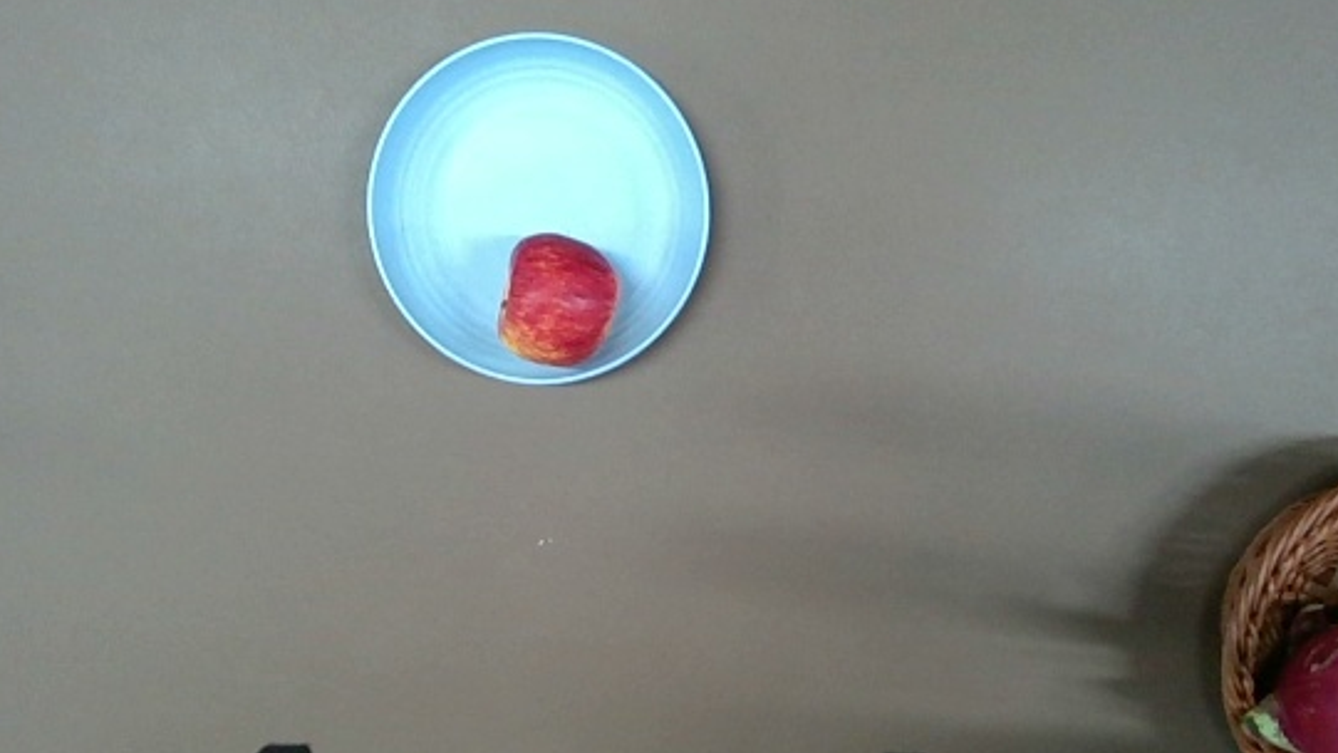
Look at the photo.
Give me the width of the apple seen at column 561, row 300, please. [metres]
0.057 m.
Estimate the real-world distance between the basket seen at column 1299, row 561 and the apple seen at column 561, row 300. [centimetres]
49.3 cm.
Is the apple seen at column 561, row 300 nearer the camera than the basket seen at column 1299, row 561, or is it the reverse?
The apple.
